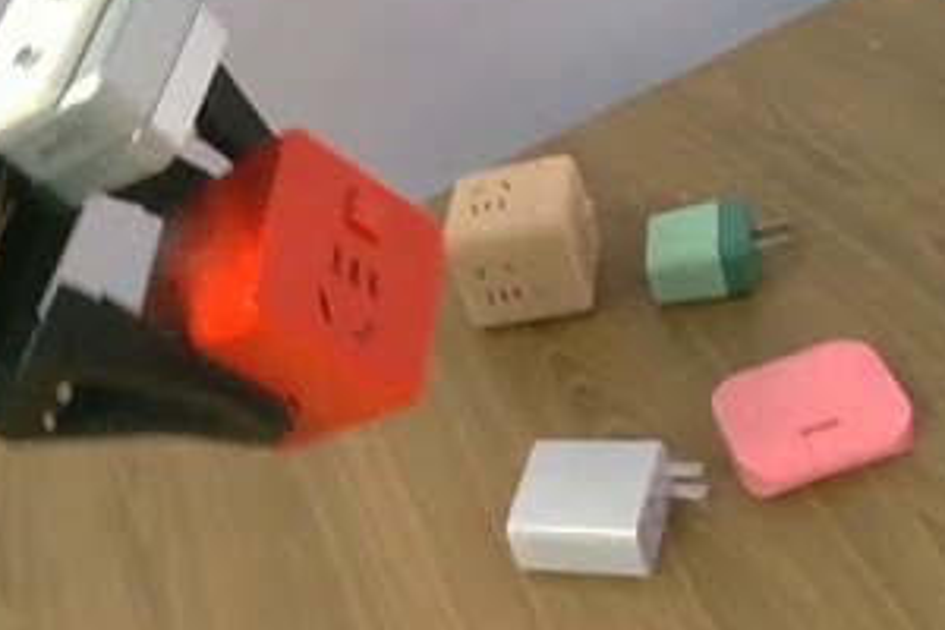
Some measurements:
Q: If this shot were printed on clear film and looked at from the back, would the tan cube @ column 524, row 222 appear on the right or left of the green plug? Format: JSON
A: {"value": "right"}
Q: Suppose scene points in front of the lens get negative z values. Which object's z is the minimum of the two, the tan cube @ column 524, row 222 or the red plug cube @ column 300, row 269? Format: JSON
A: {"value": "the tan cube"}
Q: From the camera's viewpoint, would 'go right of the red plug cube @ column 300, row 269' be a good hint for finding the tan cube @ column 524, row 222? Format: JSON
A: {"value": "yes"}
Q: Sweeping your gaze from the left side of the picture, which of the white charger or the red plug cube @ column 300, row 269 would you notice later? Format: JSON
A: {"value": "the white charger"}
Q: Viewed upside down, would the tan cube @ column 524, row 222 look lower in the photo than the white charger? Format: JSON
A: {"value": "yes"}
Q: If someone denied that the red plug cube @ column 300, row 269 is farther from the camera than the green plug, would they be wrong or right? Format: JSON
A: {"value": "right"}
